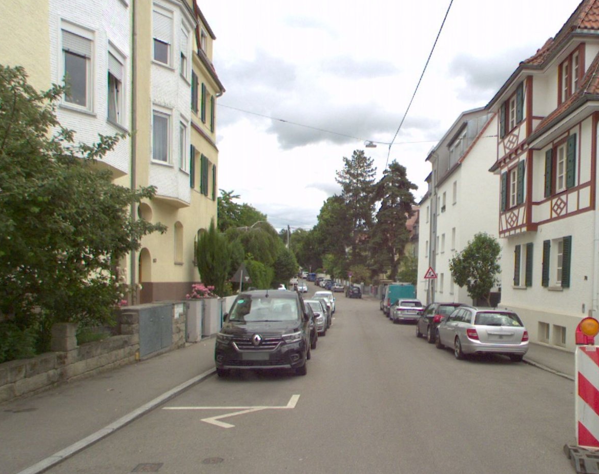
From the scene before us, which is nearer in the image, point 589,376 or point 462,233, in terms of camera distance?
point 589,376

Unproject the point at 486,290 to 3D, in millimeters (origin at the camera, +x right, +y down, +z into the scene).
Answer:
(9827, 2719, 24784)

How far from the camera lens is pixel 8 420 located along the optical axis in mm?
6375

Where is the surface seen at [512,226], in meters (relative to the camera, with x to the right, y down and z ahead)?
(8.41, -0.40, 18.69)

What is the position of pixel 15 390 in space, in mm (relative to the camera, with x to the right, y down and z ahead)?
(-3872, 2133, 7281)

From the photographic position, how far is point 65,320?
9.59 metres

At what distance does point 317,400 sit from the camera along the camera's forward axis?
7.37 meters

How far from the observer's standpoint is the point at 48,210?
21.2 ft

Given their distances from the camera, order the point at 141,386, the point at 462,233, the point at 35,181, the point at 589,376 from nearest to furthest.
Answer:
the point at 589,376, the point at 35,181, the point at 141,386, the point at 462,233

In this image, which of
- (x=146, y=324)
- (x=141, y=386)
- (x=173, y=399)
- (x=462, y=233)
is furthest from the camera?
(x=462, y=233)

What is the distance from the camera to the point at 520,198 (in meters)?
17.6

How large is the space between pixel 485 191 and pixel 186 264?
17490mm

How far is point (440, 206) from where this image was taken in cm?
3486

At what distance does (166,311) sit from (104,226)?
5540 mm

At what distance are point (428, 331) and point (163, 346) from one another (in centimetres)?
949

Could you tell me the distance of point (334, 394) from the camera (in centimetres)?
790

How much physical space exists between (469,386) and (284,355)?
3490 millimetres

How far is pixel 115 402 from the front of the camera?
7293mm

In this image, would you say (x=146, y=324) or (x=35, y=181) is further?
(x=146, y=324)

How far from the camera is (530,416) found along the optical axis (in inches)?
246

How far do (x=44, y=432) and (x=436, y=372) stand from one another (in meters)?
7.20

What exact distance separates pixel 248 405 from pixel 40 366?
10.6 feet

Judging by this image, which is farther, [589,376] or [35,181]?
[35,181]
